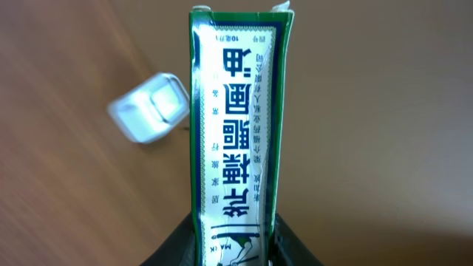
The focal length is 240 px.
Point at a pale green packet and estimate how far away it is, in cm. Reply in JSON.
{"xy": [239, 40], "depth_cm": 7.0}
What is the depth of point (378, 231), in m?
0.679
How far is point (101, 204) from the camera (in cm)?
36.1
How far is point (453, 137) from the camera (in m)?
0.513
